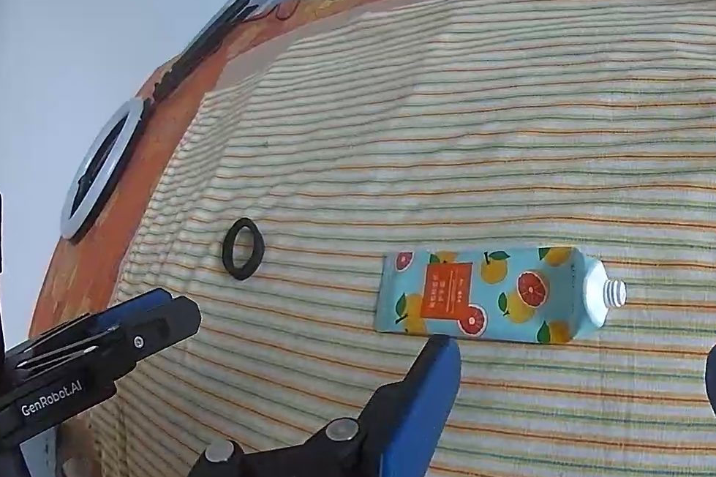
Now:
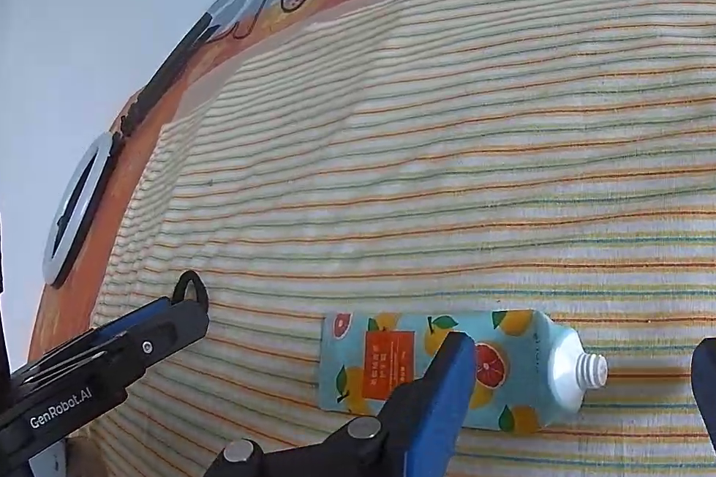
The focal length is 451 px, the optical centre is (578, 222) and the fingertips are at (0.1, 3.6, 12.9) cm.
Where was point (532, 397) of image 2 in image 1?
[567, 313]
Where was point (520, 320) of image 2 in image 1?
[560, 253]
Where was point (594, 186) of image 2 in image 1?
[619, 163]
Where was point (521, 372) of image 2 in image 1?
[558, 293]
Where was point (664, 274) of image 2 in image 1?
[670, 231]
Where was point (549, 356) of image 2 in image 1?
[583, 279]
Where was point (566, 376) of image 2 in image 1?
[595, 295]
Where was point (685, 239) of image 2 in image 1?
[688, 206]
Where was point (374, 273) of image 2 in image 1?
[434, 221]
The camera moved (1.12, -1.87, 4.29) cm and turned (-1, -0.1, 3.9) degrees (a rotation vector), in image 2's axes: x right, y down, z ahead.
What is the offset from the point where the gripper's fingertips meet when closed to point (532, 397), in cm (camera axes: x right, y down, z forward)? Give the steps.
Same point in image 1: (567, 313)
Lens distortion: too large to triangulate
Depth: about 12.0 cm
Right of the camera: about -1.3 cm
Down from the camera: about 4.9 cm
Offset = (right, down, depth) - fingertips = (-1.3, 4.9, 12.0) - (0.1, 3.6, 12.9) = (-1.4, 1.3, -0.9) cm
Is that point where the fingertips would close? maybe
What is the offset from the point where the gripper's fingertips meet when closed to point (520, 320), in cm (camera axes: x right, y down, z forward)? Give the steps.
Same point in image 1: (560, 253)
Lens distortion: small
With the camera's turn undone = (560, 253) rotated by (1, 0.1, -3.9) degrees = (563, 246)
Disparity in y = 246 - 320 = -74 px
Pixels from centre = 246 - 222 = 24 px
Depth = (focal length * move down - pixels from centre * move ahead) / disparity = (451 * (-1.87) - 24 * 4.29) / (-74) = (-843.37 - 102.96) / (-74) = -946.33 / (-74) = 12.8 cm
Right of the camera = (x - centre x) * depth / focal length = (520 - 578) * 12.8 / 451 = -1.6 cm
Down from the camera = (y - centre y) * depth / focal length = (320 - 222) * 12.8 / 451 = 2.8 cm
Offset = (right, down, depth) - fingertips = (-1.6, 2.8, 12.8) - (0.1, 3.6, 12.9) = (-1.7, -0.8, -0.1) cm
Is that point where the fingertips would close? yes
